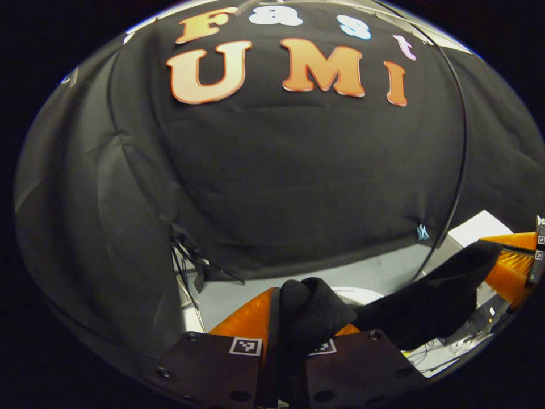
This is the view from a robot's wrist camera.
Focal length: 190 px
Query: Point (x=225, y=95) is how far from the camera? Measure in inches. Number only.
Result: 20.9
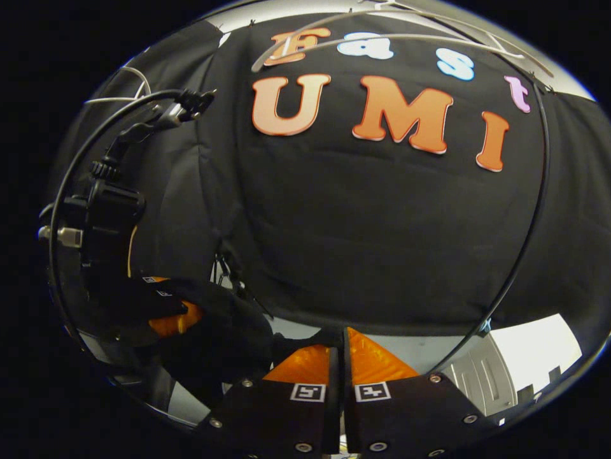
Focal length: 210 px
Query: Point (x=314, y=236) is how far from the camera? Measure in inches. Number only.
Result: 35.4
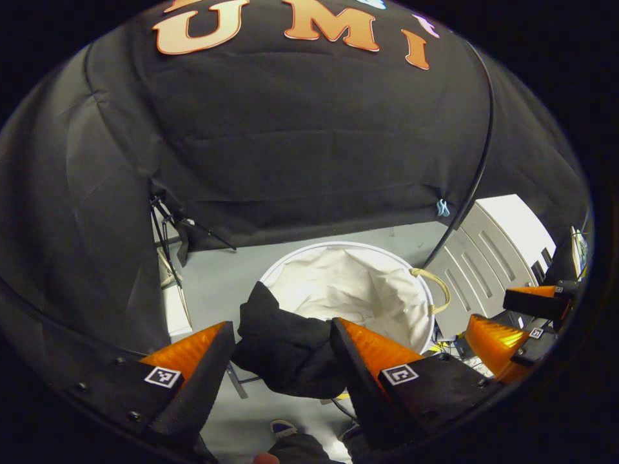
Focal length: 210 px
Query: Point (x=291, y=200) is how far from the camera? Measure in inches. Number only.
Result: 37.3
